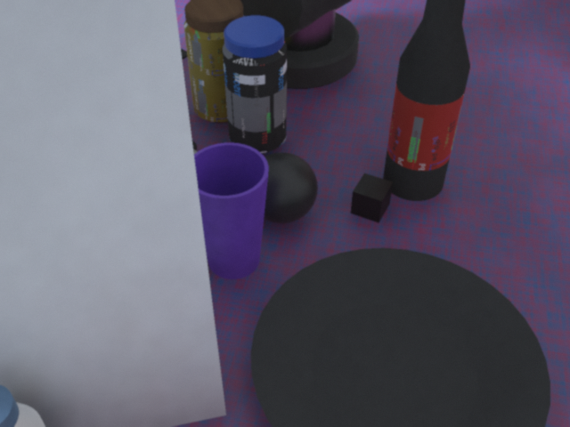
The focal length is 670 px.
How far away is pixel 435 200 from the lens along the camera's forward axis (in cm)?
66.8

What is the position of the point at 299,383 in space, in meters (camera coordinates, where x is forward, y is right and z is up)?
(0.514, 0.011, -0.130)

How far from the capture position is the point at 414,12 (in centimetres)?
93.0

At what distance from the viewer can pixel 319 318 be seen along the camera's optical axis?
0.559 m

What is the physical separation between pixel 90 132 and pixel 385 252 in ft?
1.142

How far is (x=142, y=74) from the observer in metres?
0.286

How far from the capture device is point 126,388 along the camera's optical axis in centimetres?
44.9

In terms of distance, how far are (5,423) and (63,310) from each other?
0.071 metres

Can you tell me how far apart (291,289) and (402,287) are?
95 millimetres

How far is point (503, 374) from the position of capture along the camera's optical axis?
0.519 m

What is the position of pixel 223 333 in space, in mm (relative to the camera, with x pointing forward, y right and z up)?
(557, -51, -99)

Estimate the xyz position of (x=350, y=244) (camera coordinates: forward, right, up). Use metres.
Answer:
(0.627, 0.060, -0.028)

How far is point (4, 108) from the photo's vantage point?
28.0 centimetres

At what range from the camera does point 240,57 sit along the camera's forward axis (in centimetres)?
63.7

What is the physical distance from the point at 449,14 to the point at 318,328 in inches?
10.75

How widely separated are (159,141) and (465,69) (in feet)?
1.140

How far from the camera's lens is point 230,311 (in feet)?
1.877
